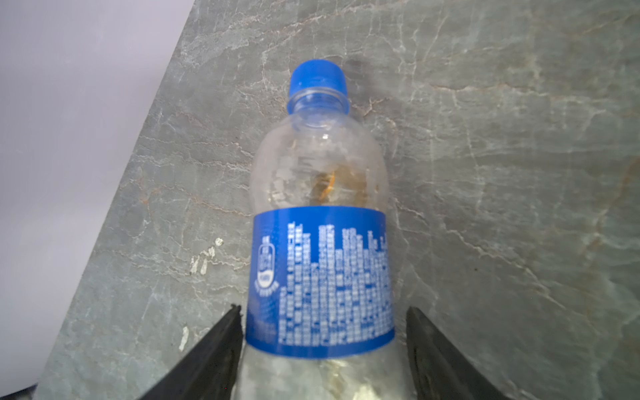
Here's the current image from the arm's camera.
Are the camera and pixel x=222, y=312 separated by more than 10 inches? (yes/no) No.
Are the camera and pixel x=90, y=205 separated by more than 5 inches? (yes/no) Yes.
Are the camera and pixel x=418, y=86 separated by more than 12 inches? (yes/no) No.
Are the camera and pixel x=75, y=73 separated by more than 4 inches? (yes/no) Yes.
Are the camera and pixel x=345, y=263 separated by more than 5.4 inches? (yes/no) No.
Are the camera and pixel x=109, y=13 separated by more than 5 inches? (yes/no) Yes.
